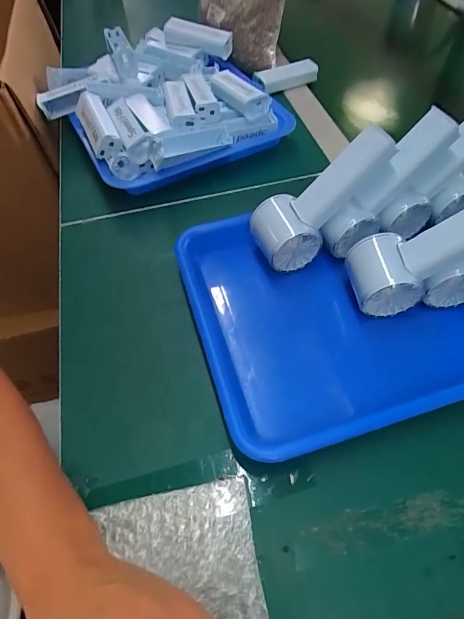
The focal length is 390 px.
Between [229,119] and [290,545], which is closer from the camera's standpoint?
[290,545]

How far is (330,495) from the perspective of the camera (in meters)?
0.288

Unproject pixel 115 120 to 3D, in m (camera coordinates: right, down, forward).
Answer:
(-0.148, -0.239, 0.497)

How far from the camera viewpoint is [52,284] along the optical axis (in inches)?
27.06

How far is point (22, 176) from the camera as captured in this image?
536 millimetres

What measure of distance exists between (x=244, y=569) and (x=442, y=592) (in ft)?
0.423

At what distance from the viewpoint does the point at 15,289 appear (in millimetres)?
691

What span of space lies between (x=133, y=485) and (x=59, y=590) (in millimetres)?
86

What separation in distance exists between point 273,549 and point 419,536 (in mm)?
102

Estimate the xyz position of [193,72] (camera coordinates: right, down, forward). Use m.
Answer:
(-0.055, -0.336, 0.558)

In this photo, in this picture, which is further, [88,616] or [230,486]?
[230,486]

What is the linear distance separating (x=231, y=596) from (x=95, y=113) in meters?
0.513

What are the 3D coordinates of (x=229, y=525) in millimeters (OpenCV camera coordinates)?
(-2, 152, 276)

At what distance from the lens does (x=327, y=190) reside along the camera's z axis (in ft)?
1.194

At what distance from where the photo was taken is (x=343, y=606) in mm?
253

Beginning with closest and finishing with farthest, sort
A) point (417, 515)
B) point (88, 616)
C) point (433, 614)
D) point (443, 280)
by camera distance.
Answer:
point (88, 616) → point (433, 614) → point (417, 515) → point (443, 280)

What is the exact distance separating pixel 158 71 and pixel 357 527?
1.994 ft

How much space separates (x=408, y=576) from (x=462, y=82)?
104.9 cm

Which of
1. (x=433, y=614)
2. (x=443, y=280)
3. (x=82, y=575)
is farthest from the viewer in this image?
(x=443, y=280)

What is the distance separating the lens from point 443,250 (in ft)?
1.024

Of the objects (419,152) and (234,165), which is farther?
(234,165)

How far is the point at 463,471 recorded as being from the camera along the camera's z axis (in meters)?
0.292

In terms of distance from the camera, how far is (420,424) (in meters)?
0.310
